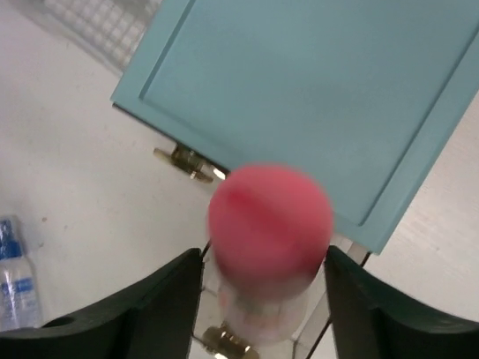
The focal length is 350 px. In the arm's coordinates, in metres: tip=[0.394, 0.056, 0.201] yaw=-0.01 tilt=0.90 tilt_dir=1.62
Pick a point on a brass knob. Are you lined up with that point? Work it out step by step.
Brass knob: pixel (229, 348)
Spot straight below the gripper: (262, 254)
Gap right in the image ~ -0.026 m
Gap up in the image ~ -0.058 m
Image right, in the arm's axes = (cos(yaw), sin(yaw)) = (cos(-0.01), sin(-0.01)) = (1.000, -0.010)
Image up, in the arm's axes = (-sin(yaw), cos(yaw)) = (0.010, 1.000)
Move = gap right * image right + gap up * image up = -0.026 * (1.000, -0.010) + (-0.058) * (0.010, 1.000) = (-0.027, -0.058) m
Goal = tip + move = (0.394, 0.056) + (-0.027, -0.058) = (0.367, -0.002) m
Length of the move = sqrt((-0.027)**2 + (-0.058)**2) = 0.064 m
Lined up (within 0.02 m)? 0.064 >= 0.02, so no
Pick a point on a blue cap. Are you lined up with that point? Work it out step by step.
Blue cap: pixel (5, 247)
Spot straight below the gripper: (262, 254)
Gap right in the image ~ -0.267 m
Gap up in the image ~ -0.008 m
Image right, in the arm's axes = (cos(yaw), sin(yaw)) = (cos(-0.01), sin(-0.01)) = (1.000, -0.010)
Image up, in the arm's axes = (-sin(yaw), cos(yaw)) = (0.010, 1.000)
Move = gap right * image right + gap up * image up = -0.267 * (1.000, -0.010) + (-0.008) * (0.010, 1.000) = (-0.267, -0.005) m
Goal = tip + move = (0.394, 0.056) + (-0.267, -0.005) = (0.127, 0.051) m
Length of the move = sqrt((-0.267)**2 + (-0.005)**2) = 0.267 m
Lined up (within 0.02 m)? 0.267 >= 0.02, so no
